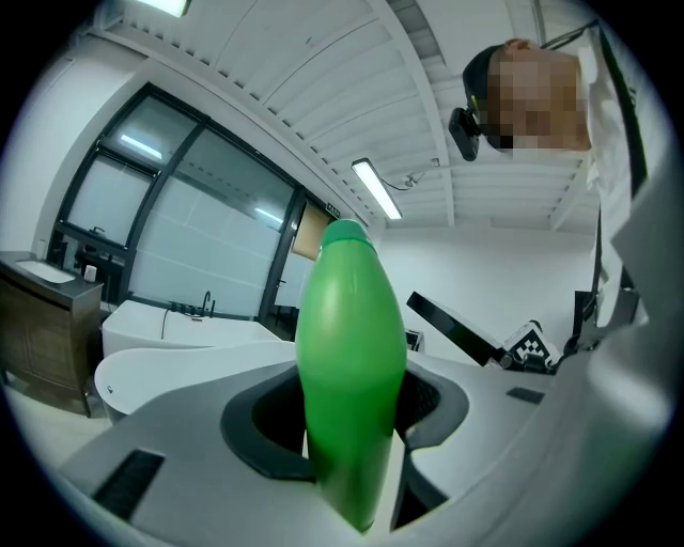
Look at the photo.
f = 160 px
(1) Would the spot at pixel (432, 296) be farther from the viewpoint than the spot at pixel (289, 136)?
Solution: yes
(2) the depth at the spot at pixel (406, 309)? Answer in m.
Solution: 2.42
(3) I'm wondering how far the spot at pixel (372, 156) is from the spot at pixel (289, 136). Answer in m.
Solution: 1.01
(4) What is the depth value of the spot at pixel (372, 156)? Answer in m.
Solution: 1.69
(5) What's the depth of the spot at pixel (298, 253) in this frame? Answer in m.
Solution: 2.27
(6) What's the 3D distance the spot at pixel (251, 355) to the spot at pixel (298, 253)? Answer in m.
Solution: 1.53
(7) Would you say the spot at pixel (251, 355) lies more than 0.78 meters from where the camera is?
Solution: yes
